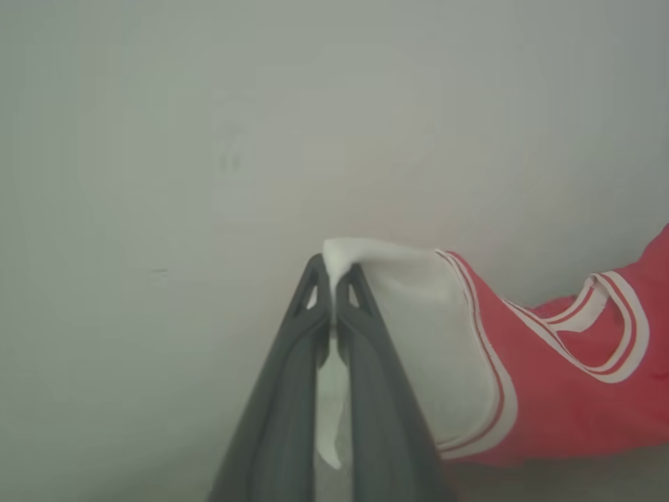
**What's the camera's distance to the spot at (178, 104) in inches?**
about 13.0 inches

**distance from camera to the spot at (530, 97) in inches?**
about 16.3 inches

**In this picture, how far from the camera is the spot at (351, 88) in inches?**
about 14.2 inches

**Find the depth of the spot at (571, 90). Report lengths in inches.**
about 16.7 inches

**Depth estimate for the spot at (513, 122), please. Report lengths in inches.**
about 16.5 inches

